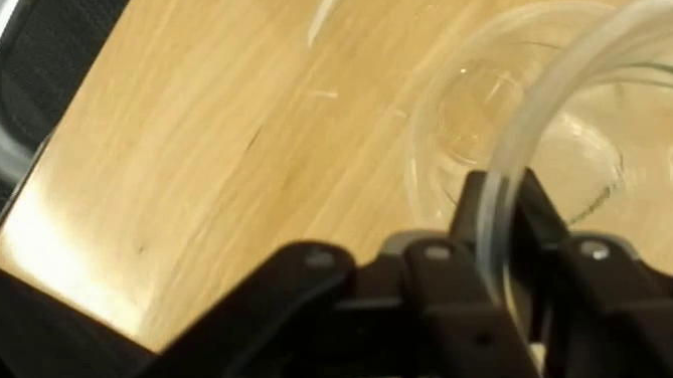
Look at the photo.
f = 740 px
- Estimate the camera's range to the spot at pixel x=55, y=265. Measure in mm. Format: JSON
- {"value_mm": 349}
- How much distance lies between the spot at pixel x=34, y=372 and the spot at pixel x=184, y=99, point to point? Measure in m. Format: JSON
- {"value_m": 1.048}
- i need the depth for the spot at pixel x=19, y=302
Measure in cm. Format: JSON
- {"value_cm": 121.3}
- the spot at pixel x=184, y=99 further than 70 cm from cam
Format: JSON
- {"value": false}
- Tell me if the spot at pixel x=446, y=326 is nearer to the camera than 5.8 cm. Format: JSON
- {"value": false}
